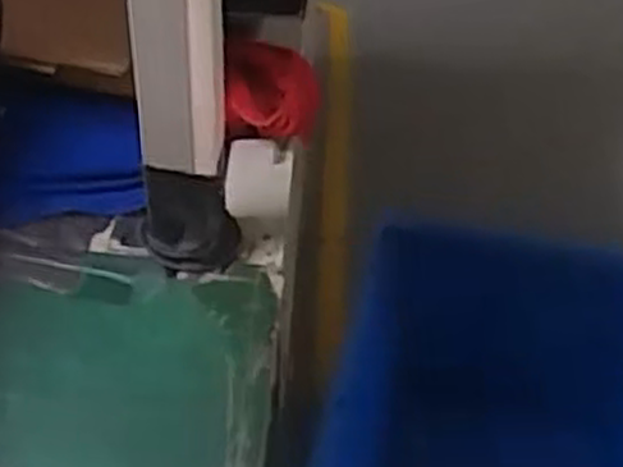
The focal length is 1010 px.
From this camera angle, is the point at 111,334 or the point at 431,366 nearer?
the point at 111,334

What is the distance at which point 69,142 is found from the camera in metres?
0.951

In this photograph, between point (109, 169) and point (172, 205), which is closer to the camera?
point (172, 205)

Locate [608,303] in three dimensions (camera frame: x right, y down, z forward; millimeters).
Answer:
(413, 97, 1460)

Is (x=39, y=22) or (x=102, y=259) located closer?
(x=102, y=259)

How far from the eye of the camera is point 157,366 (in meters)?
0.797

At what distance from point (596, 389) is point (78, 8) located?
922 millimetres

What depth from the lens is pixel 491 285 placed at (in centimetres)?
145.8

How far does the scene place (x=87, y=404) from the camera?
782 mm

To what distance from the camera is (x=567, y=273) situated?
1.439 m

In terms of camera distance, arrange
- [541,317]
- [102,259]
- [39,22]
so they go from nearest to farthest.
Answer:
[102,259] < [39,22] < [541,317]

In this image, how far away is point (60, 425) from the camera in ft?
2.533

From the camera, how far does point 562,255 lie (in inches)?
56.19

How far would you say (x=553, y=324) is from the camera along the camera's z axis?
1.498 meters

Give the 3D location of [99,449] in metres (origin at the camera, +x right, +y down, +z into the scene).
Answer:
(-0.160, 0.163, 0.760)

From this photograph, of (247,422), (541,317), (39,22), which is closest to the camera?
(247,422)

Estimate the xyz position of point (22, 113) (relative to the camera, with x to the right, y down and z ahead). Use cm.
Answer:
(-28.5, -11.8, 97.3)

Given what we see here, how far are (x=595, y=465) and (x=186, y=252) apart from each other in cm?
93.9

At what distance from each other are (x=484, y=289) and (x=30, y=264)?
0.774 metres

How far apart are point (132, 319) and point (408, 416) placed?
0.846 metres

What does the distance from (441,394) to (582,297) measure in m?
0.281

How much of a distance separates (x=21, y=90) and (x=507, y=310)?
0.805 metres

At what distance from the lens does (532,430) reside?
5.258 feet
